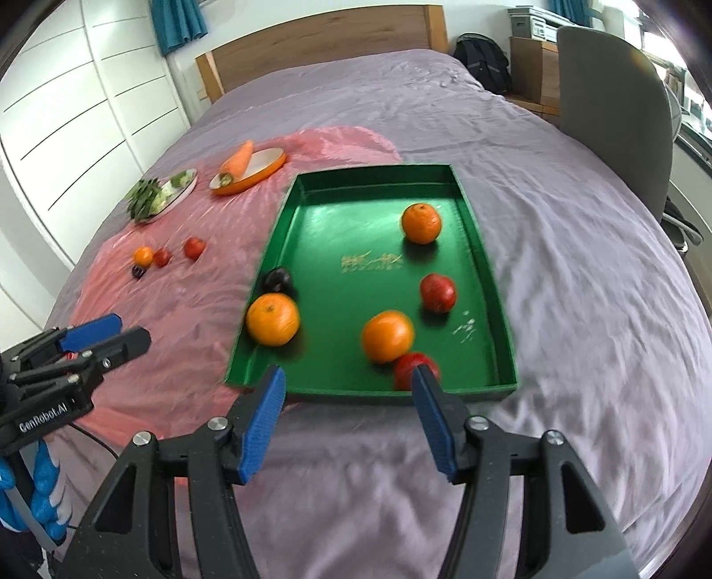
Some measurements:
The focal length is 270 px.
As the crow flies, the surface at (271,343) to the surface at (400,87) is 102.0 cm.
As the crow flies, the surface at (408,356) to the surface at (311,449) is 9.8 cm.
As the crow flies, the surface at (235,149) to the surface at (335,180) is 39.0 cm.
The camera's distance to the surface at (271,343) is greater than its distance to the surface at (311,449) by 4.1 cm.
